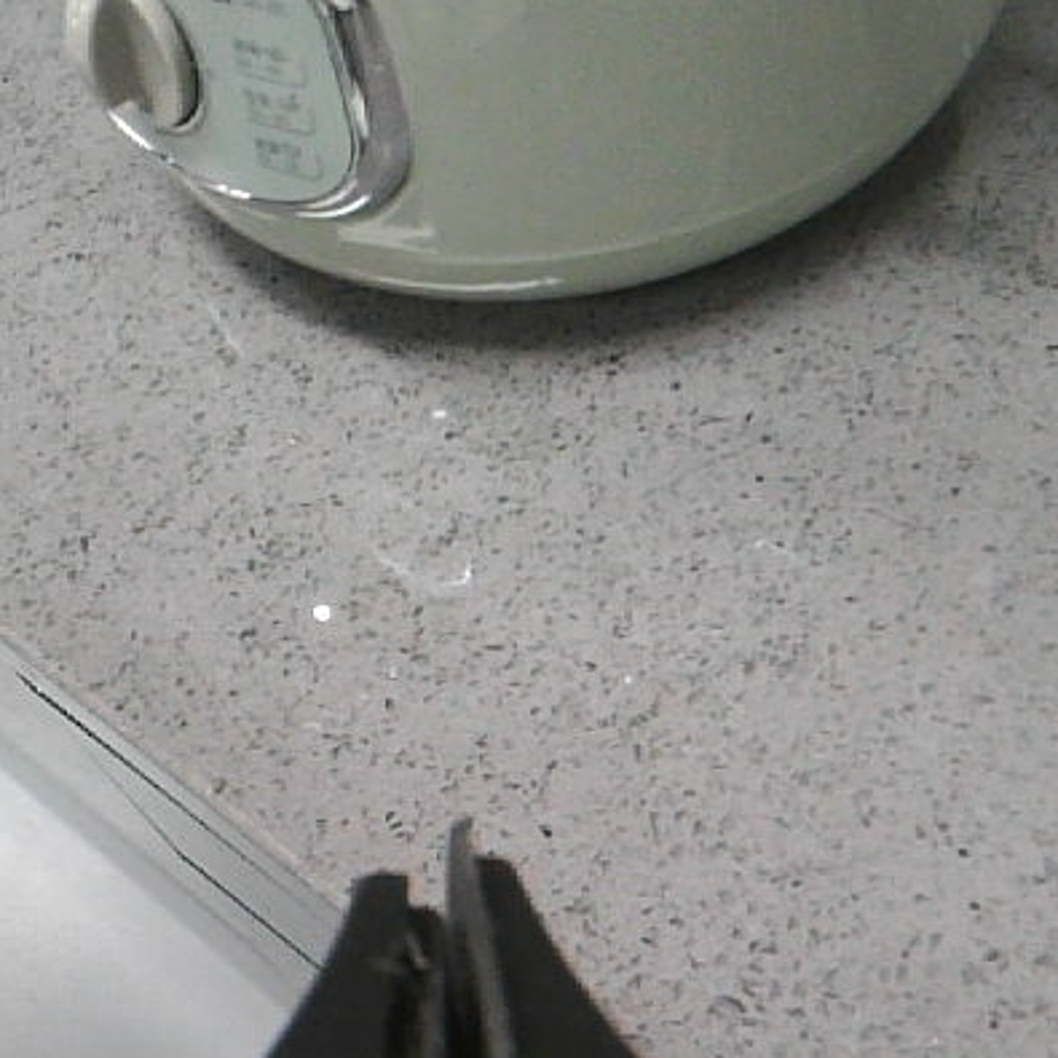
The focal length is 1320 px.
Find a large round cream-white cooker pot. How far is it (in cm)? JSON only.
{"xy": [451, 145], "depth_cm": 28.9}
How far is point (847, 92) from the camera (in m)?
0.295
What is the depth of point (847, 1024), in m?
0.248
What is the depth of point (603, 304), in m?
0.348
